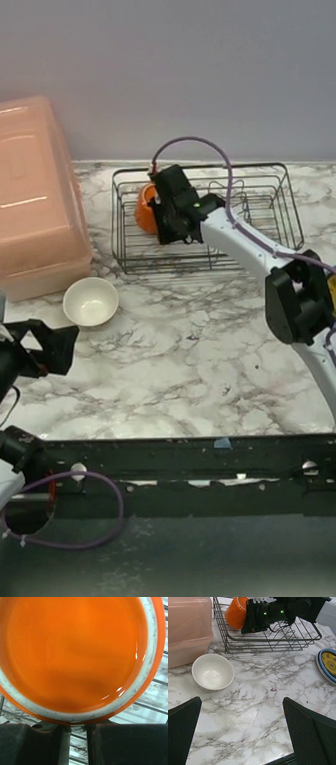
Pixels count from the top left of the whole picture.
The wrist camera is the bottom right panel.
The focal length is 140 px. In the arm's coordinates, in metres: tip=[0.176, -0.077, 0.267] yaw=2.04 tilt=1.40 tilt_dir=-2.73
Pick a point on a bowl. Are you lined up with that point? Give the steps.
Bowl: pixel (212, 671)
Where the gripper would land if lowered straight down: (215, 734)
Offset right in the picture ~ -0.032 m
Offset up in the picture ~ 0.188 m
Picture right, in the arm's axes = (cos(yaw), sin(yaw)) = (cos(2.04), sin(2.04)) = (-0.452, 0.892)
Picture up, in the arm's axes = (-sin(yaw), cos(yaw)) = (-0.892, -0.452)
Move = offset right * picture right + offset up * picture up = -0.032 * (-0.452, 0.892) + 0.188 * (-0.892, -0.452) = (-0.153, -0.114) m
Goal = tip + move = (0.176, -0.077) + (-0.153, -0.114) = (0.023, -0.191) m
Distance to move = sqrt((-0.153)**2 + (-0.114)**2) = 0.191 m
Lined up (within 0.02 m)? 0.191 >= 0.02, so no
